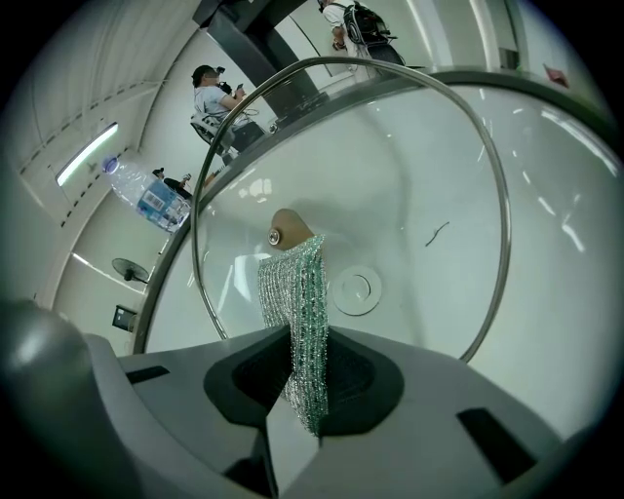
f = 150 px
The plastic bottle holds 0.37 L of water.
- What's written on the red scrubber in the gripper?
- The scrubber in the gripper is silver-green, not red, and no writing is visible on it.
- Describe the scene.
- A gripper holds a glittery mesh scrubber against a clear, metal-rimmed lid with a brown knob, over a glossy white surface. A clear plastic bottle with a blue and white label is off to the left. People, a fan and a lit ceiling light are in the room beyond.
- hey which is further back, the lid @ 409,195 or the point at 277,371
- The lid @ 409,195
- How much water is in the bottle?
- 0.37 L
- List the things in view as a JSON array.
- ["gripper", "silver-green mesh scrubber", "glass lid with metal rim", "brown knob", "plastic bottle", "people", "backpack", "fan", "ceiling light"]
